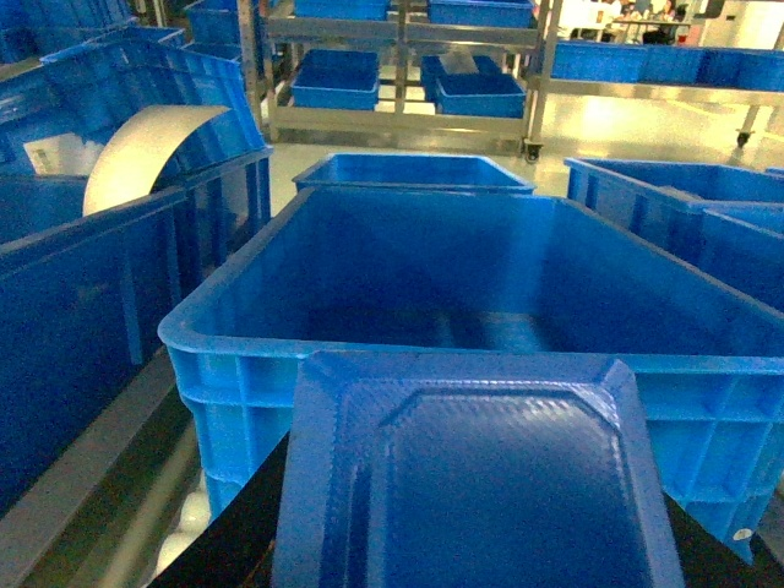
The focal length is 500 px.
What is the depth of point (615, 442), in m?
0.07
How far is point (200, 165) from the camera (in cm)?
66.3
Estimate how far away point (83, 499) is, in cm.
31.7
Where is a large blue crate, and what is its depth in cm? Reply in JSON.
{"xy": [398, 434], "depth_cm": 6.3}
